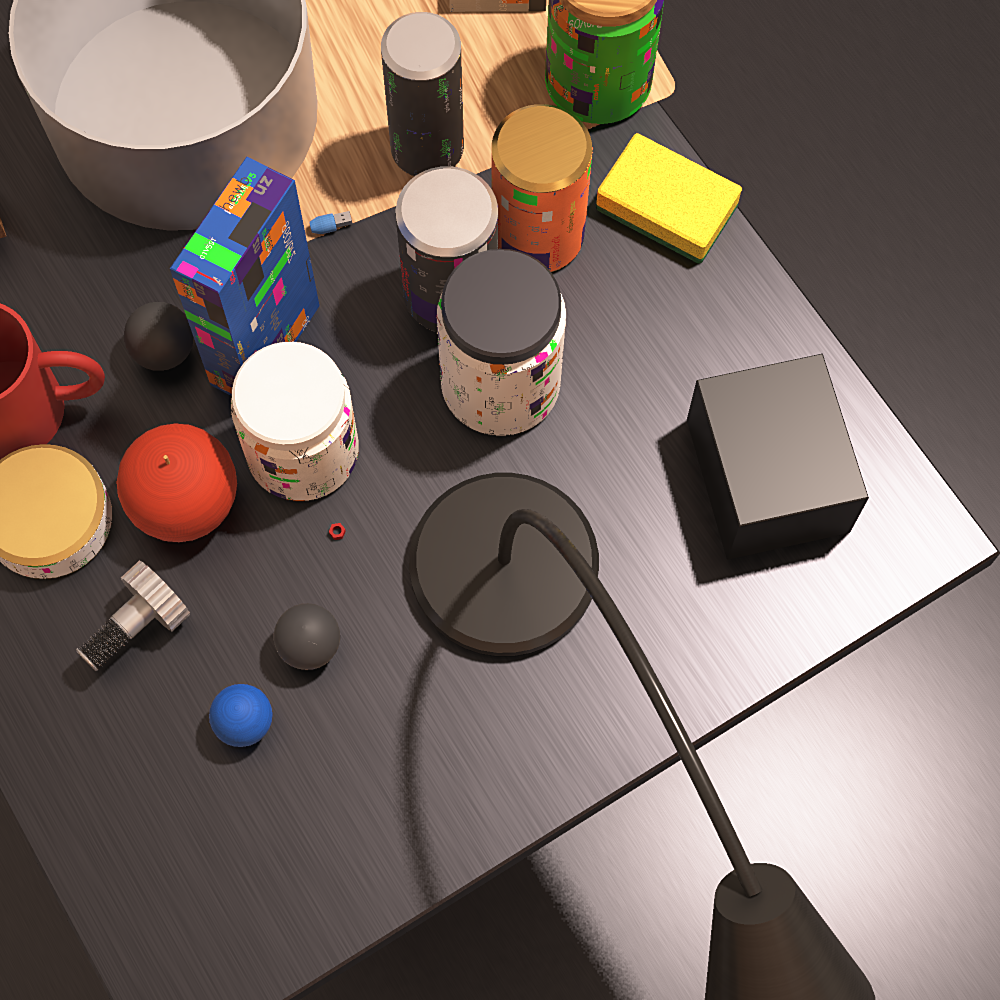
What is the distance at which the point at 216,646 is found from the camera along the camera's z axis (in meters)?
1.216

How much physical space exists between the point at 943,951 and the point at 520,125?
3.845 ft

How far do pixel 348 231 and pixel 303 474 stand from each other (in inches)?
8.43

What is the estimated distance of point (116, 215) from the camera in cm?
132.2

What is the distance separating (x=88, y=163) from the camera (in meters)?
1.257

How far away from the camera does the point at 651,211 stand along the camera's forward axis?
51.11 inches

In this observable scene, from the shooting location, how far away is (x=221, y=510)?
1204mm

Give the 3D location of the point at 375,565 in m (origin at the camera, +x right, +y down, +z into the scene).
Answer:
(-0.083, 0.044, 1.236)

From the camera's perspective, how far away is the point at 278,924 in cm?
115.4

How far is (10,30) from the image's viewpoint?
1.245 metres

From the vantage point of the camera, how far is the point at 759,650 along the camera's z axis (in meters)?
1.216

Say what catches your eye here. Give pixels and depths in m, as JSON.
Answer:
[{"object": "jar", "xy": [295, 421], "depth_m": 1.162}, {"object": "can", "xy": [51, 511], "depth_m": 1.211}]

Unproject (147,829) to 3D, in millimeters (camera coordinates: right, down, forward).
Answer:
(-223, 208, 1174)

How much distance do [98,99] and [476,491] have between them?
16.40 inches

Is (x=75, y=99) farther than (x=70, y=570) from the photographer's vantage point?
Yes

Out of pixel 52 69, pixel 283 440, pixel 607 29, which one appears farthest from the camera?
pixel 52 69

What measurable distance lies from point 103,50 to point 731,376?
1.752 feet

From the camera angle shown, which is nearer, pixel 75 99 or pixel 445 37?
pixel 445 37
